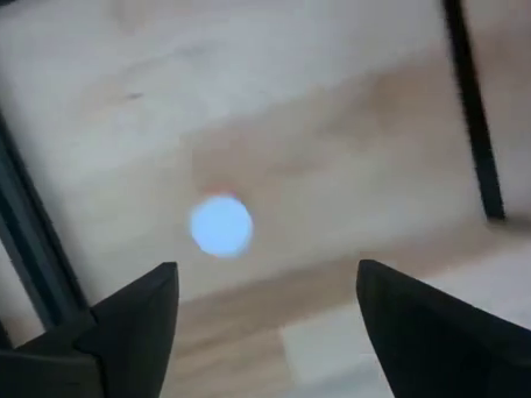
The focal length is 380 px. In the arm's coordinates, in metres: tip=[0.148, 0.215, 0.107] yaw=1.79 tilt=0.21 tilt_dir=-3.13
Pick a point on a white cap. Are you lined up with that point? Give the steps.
White cap: pixel (220, 215)
Spot straight below the gripper: (251, 239)
Gap right in the picture ≈ -0.013 m
Gap up in the picture ≈ 0.011 m
Picture right, in the arm's axes = (cos(yaw), sin(yaw)) = (cos(1.79), sin(1.79)) = (-0.217, 0.976)
Picture up, in the arm's axes = (-sin(yaw), cos(yaw)) = (-0.976, -0.217)
Move = gap right · picture right + gap up · picture up = -0.013 · (-0.217, 0.976) + 0.011 · (-0.976, -0.217) = (-0.008, -0.015) m
Target = tip + move = (0.148, 0.215) + (-0.008, -0.015) = (0.140, 0.200) m
Length of the move = √((-0.008)² + (-0.015)²) = 0.017 m
Lined up (within 0.02 m)? 0.017 < 0.02, so yes
